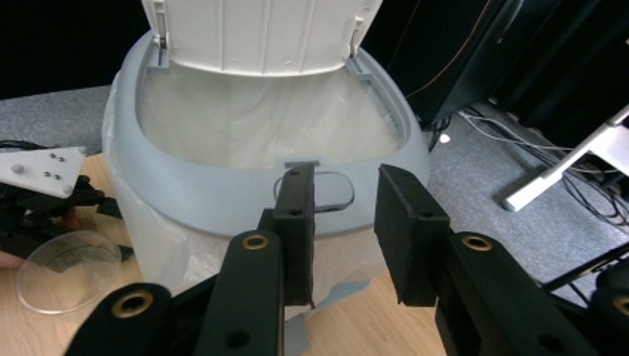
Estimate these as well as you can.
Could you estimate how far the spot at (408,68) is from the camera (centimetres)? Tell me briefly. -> The spot at (408,68) lies at roughly 149.3 cm from the camera.
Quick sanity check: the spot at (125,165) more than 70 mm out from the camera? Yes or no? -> yes
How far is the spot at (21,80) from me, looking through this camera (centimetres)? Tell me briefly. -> The z-distance from the camera to the spot at (21,80) is 101.6 cm.
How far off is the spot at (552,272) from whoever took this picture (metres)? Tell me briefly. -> The depth of the spot at (552,272) is 1.255 m.
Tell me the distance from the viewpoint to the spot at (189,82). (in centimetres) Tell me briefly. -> Looking through the camera, the spot at (189,82) is about 27.8 cm away.
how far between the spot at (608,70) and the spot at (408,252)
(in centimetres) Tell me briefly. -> The estimated distance from the spot at (408,252) to the spot at (608,70) is 204.6 cm.
